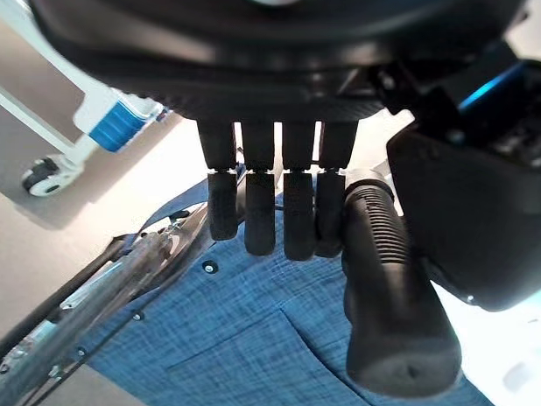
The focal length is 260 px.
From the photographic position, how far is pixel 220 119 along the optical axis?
8.6cm

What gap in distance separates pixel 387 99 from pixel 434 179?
0.023 m

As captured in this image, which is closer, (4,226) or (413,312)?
(413,312)

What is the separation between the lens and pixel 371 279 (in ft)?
0.228

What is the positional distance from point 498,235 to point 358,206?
0.164ft

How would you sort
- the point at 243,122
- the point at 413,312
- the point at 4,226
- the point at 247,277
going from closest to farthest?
the point at 413,312
the point at 243,122
the point at 247,277
the point at 4,226

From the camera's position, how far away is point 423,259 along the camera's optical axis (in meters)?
0.070

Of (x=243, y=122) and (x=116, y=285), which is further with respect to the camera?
(x=116, y=285)

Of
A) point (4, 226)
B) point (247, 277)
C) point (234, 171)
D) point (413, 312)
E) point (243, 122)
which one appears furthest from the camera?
point (4, 226)

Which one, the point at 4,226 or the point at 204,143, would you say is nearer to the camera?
the point at 204,143

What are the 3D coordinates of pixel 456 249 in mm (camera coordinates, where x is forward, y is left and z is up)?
(60, -44, -11)

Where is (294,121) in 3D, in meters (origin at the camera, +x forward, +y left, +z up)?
(0.083, -0.008, 0.025)

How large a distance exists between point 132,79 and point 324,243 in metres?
0.079

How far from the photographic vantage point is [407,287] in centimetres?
6.4

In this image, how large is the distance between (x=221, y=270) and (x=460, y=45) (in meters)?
0.249

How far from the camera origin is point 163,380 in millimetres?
347

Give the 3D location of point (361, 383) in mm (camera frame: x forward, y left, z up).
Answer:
(63, -22, -45)

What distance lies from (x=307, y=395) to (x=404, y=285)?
1.054 feet

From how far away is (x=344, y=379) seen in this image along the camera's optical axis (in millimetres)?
303

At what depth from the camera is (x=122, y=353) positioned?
34.9 centimetres

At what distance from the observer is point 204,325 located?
29.0 centimetres

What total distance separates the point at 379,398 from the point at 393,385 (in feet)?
1.060

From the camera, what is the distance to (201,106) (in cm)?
7.7
